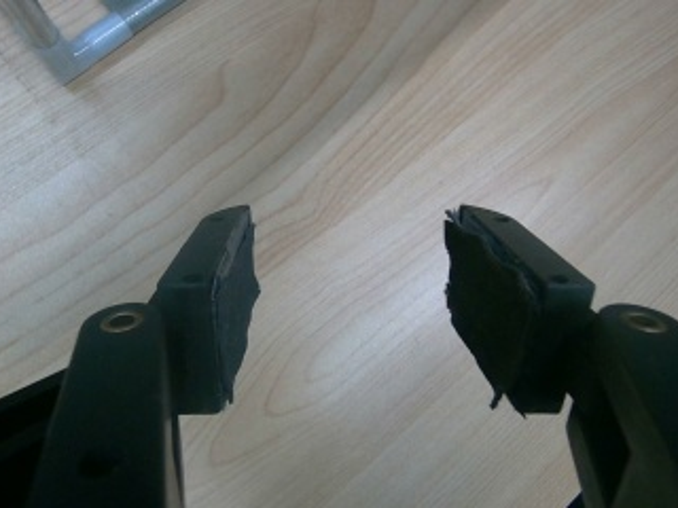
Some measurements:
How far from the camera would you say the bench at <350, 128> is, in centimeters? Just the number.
21.0

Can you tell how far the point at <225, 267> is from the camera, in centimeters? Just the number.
8.7

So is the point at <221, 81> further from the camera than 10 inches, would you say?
No

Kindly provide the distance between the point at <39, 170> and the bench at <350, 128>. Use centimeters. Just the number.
13.2

